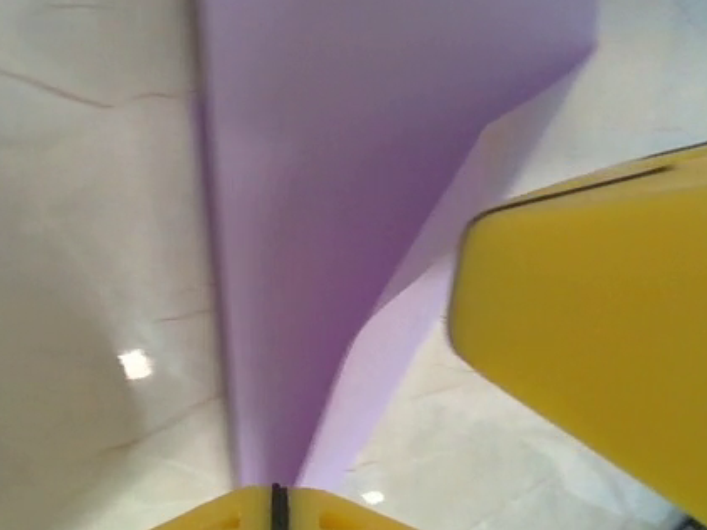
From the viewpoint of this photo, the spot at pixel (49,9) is 7 cm away.
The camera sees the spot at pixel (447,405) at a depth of 16 cm.
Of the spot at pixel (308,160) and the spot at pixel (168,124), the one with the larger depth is the spot at pixel (308,160).
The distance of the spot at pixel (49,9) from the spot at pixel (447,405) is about 12 cm.
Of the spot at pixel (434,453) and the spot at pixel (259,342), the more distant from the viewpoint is the spot at pixel (434,453).
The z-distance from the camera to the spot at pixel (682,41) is 22 cm.
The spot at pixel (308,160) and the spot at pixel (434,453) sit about 9 cm from each other.
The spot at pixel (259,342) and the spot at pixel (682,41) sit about 18 cm from each other.
